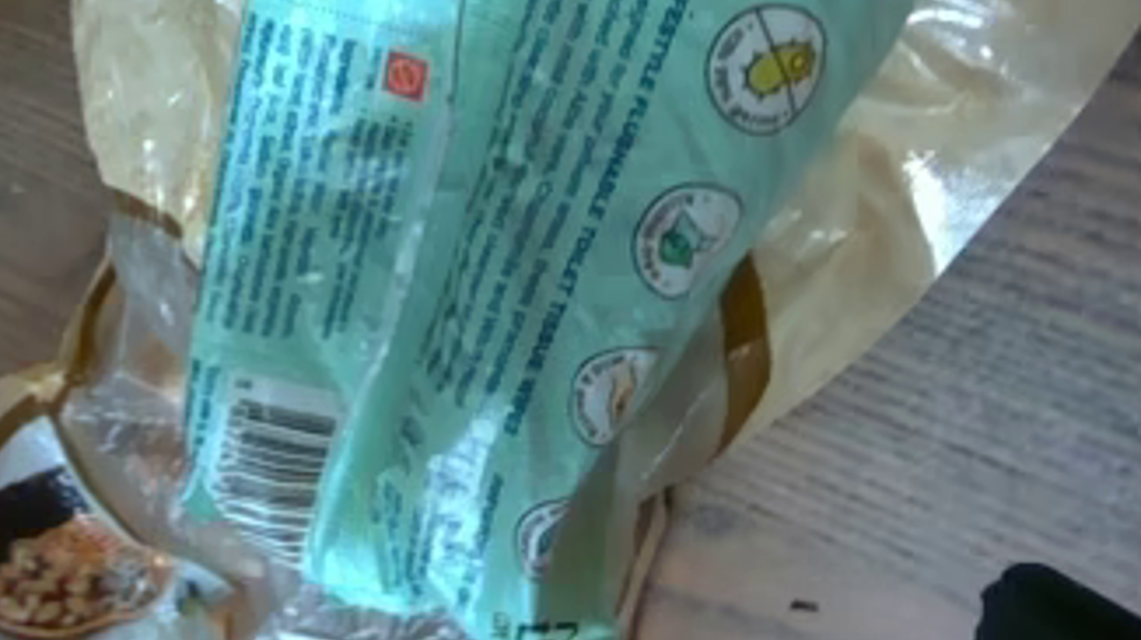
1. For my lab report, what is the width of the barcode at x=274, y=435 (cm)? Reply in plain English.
For the barcode at x=274, y=435, the width is 1.3 cm.
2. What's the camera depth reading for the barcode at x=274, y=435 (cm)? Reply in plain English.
From the viewpoint of this photo, the barcode at x=274, y=435 is 14.8 cm away.
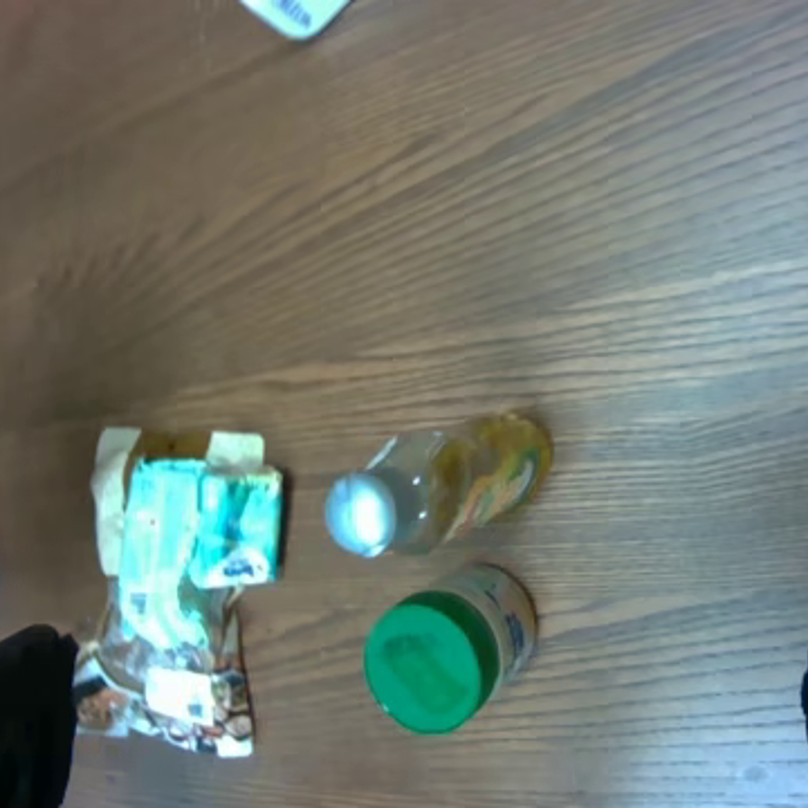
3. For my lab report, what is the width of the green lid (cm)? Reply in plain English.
For the green lid, the width is 6.9 cm.
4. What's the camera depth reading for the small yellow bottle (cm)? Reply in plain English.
From the viewpoint of this photo, the small yellow bottle is 30.3 cm away.
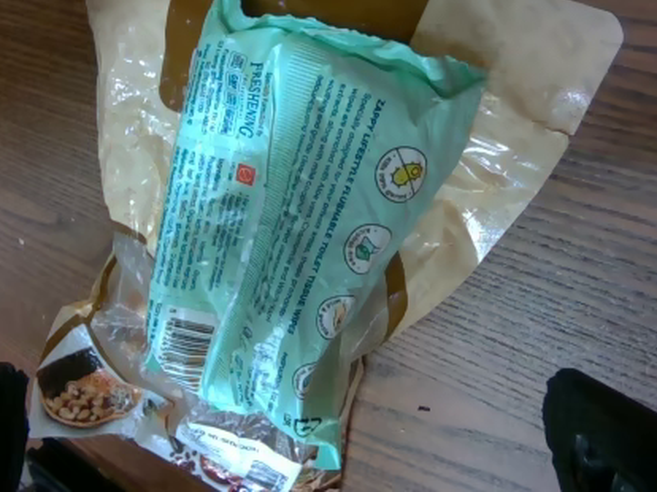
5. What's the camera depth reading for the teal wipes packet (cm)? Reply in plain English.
From the viewpoint of this photo, the teal wipes packet is 12.0 cm away.
